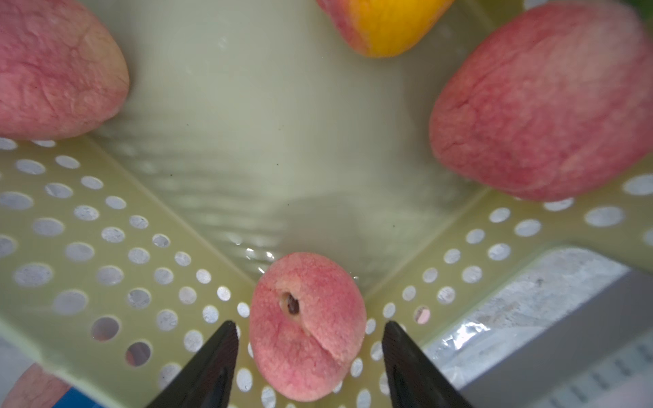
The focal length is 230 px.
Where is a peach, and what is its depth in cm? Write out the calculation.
Location: (307, 315)
Edge pixels: (253, 297), (356, 355)
Size in the image = √((356 − 253)² + (355 − 297)²) = 118 px
Actual size ≈ 5.8 cm
Distance = focal length × actual size ÷ size in the image = 230 × 5.8 ÷ 118 = 11.3 cm
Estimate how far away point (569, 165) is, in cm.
7.8
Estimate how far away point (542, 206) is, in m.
0.100
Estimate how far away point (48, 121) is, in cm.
9.5
